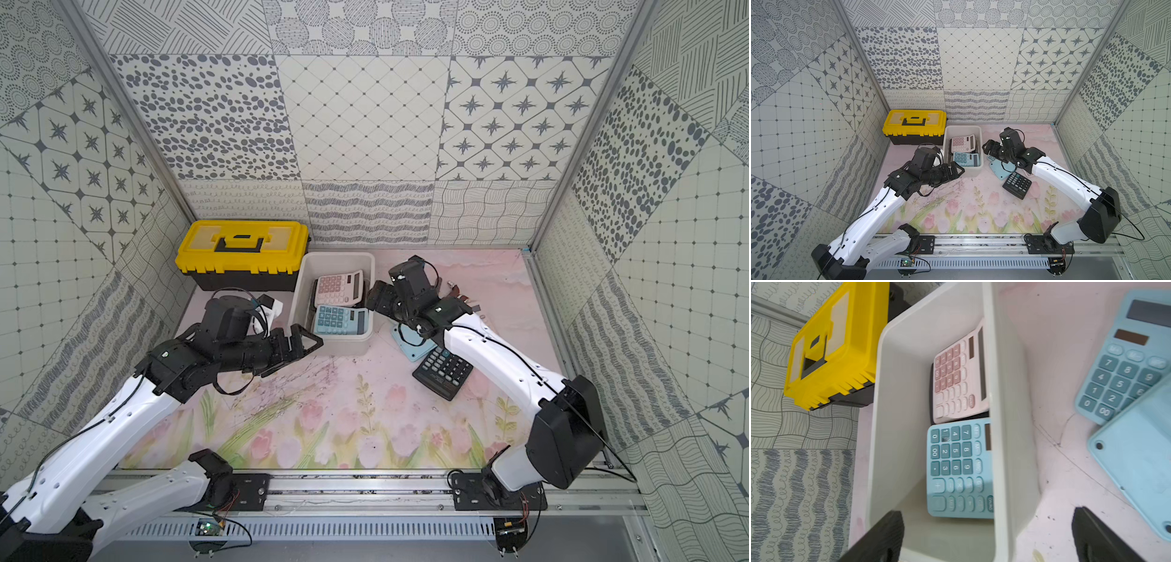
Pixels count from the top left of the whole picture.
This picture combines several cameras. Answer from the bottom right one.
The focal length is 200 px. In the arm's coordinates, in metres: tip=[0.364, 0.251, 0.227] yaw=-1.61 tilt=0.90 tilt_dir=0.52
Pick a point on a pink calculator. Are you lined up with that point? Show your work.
Pink calculator: pixel (960, 378)
Going straight down, the gripper lands at: (1078, 485)
Offset right in the image ≈ -0.135 m
Offset up in the image ≈ 0.140 m
Image right, in the arm's axes = (cos(yaw), sin(yaw)) = (cos(-1.61), sin(-1.61)) = (-0.039, -0.999)
Image up, in the arm's axes = (-sin(yaw), cos(yaw)) = (0.999, -0.039)
Move = offset right * image right + offset up * image up = -0.135 * (-0.039, -0.999) + 0.140 * (0.999, -0.039) = (0.145, 0.129) m
Target = tip + move = (0.364, 0.251) + (0.145, 0.129) = (0.509, 0.380) m
Distance to move = sqrt(0.145^2 + 0.129^2) = 0.194 m
Lined up (within 0.02 m)? 0.194 >= 0.02, so no
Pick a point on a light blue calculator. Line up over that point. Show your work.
Light blue calculator: pixel (959, 469)
Going straight down, the gripper lands at: (1078, 485)
Offset right in the image ≈ -0.132 m
Offset up in the image ≈ 0.017 m
Image right, in the arm's axes = (cos(yaw), sin(yaw)) = (cos(-1.61), sin(-1.61)) = (-0.039, -0.999)
Image up, in the arm's axes = (-sin(yaw), cos(yaw)) = (0.999, -0.039)
Move = offset right * image right + offset up * image up = -0.132 * (-0.039, -0.999) + 0.017 * (0.999, -0.039) = (0.022, 0.131) m
Target = tip + move = (0.364, 0.251) + (0.022, 0.131) = (0.386, 0.382) m
Distance to move = sqrt(0.022^2 + 0.131^2) = 0.133 m
Lined up before moving (within 0.02 m)? 0.133 >= 0.02, so no
